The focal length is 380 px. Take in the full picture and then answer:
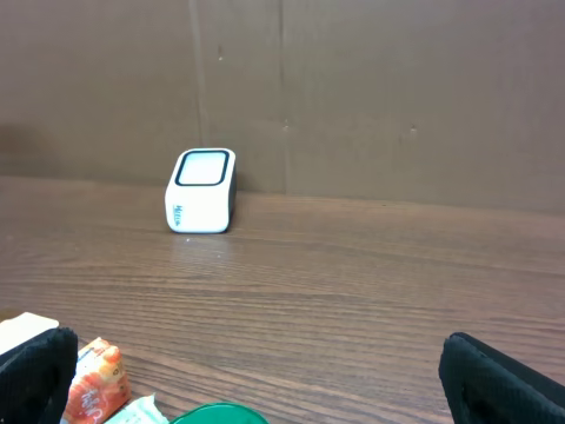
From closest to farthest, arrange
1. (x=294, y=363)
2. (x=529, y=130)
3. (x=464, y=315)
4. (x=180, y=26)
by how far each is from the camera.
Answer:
(x=294, y=363) → (x=464, y=315) → (x=529, y=130) → (x=180, y=26)

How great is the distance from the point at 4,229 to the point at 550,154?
0.798 m

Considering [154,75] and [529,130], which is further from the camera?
[154,75]

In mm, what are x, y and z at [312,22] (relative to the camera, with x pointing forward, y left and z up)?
(534, -41, 264)

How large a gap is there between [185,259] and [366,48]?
0.375m

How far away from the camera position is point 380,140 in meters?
0.578

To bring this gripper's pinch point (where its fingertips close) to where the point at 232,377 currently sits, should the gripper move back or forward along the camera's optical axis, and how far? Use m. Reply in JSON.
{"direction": "forward", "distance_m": 0.217}

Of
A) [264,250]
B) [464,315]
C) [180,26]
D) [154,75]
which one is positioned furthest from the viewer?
[154,75]

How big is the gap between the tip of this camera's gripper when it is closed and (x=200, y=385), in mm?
243

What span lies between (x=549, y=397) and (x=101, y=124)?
0.759 meters

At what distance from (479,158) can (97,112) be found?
2.111 feet

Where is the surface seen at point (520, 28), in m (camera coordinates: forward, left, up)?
(0.481, -0.292, 0.225)

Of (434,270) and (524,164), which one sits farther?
(524,164)

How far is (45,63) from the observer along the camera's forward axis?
0.670m

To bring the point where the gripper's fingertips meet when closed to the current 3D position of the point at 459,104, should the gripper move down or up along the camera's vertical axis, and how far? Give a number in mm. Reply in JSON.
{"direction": "up", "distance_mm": 181}

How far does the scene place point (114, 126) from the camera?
68.7 cm

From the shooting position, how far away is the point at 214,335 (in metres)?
0.355

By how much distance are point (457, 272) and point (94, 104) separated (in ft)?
2.124

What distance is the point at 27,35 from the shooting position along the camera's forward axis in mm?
656

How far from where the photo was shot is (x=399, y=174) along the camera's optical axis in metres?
0.592

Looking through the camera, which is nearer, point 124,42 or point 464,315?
point 464,315

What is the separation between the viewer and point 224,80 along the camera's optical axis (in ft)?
1.966

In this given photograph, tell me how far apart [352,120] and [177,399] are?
44.2 centimetres

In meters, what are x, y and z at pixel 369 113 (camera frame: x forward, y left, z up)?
(0.566, -0.126, 0.144)

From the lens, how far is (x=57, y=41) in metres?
0.646

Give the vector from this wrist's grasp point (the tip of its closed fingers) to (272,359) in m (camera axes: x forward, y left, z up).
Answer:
(0.234, 0.003, -0.093)

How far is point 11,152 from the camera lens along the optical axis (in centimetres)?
78.0
